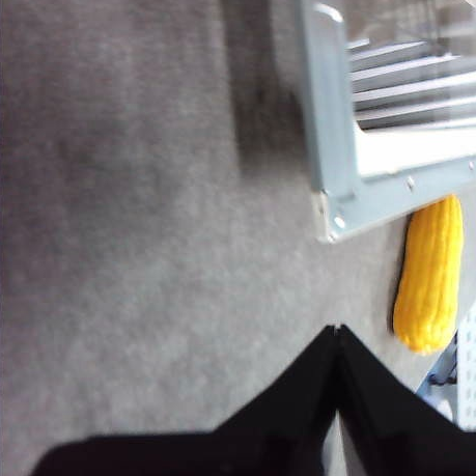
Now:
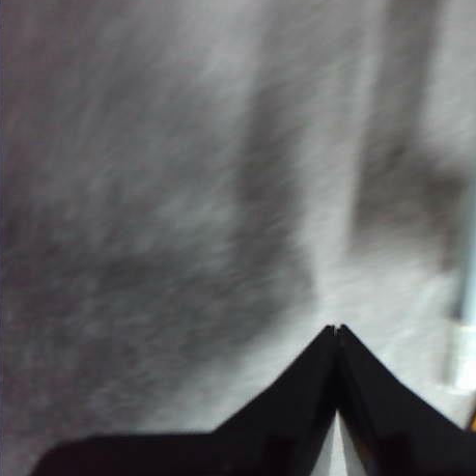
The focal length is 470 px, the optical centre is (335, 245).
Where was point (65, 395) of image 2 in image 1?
[58, 291]
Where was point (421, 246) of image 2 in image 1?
[301, 166]
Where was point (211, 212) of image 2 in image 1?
[123, 157]
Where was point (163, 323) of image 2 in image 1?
[111, 238]
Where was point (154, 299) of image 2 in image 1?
[100, 222]
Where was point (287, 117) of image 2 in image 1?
[161, 82]
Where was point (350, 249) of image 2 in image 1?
[240, 174]
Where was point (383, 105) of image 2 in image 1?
[235, 61]
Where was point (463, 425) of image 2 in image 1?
[385, 310]
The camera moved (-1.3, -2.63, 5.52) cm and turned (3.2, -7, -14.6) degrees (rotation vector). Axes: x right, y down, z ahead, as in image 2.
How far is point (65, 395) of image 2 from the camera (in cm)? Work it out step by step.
Same point in image 1: (58, 291)
Lens distortion: small
With the camera's turn undone = (58, 291) rotated by (-3.2, 7, 14.6) degrees = (124, 253)
Shift in y = 253 − 395 = -142 px
Pixels from centre = 253 − 245 = 8 px
Depth = (focal length × move down − pixels from centre × move ahead) / shift = (470 × (-2.63) − 8 × 5.52) / (-142) = (-1236.1 − 44.16) / (-142) = -1280.26 / (-142) = 9.0 cm
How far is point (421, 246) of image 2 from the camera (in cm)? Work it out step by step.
Same point in image 1: (301, 166)
Lens distortion: small
With the camera's turn undone = (301, 166) rotated by (-3.2, 7, 14.6) degrees = (375, 194)
Shift in y = 194 − 246 = -52 px
Pixels from centre = 194 − 245 = -51 px
Depth = (focal length × move down − pixels from centre × move ahead) / shift = (470 × (-2.63) − (-51) × 5.52) / (-52) = (-1236.1 − (-281.52)) / (-52) = -954.58 / (-52) = 18.4 cm
